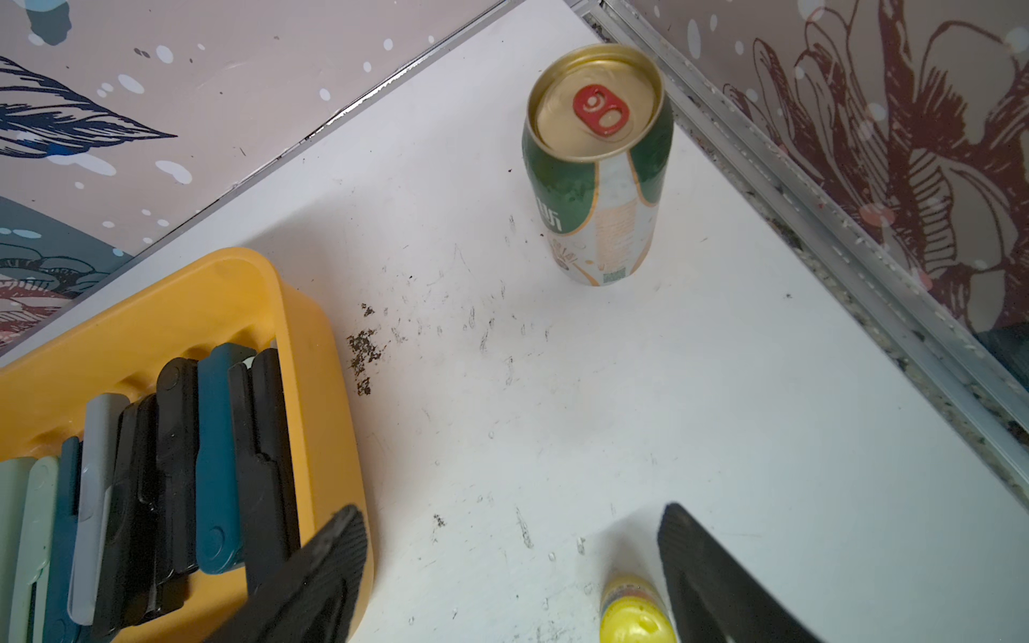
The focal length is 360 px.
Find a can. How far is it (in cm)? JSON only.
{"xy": [598, 121], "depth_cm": 14.3}
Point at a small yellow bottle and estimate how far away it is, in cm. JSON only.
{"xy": [634, 621], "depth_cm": 16.1}
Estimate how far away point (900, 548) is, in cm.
17.3
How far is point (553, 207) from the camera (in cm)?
16.8
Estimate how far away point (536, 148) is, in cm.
14.9
